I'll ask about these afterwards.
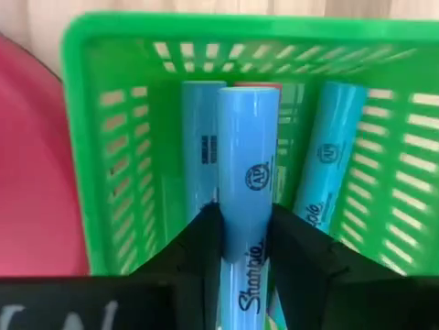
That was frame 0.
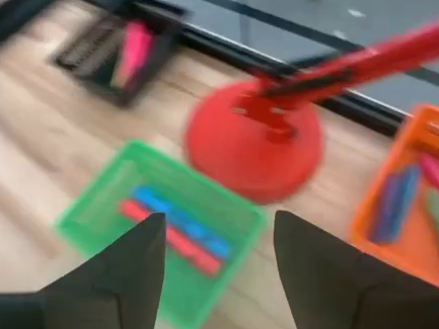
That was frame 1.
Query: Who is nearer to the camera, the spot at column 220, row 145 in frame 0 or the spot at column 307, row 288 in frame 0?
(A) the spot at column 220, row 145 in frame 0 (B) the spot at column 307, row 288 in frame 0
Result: B
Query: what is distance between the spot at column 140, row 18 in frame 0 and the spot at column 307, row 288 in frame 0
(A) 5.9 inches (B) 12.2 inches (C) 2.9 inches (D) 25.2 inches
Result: C
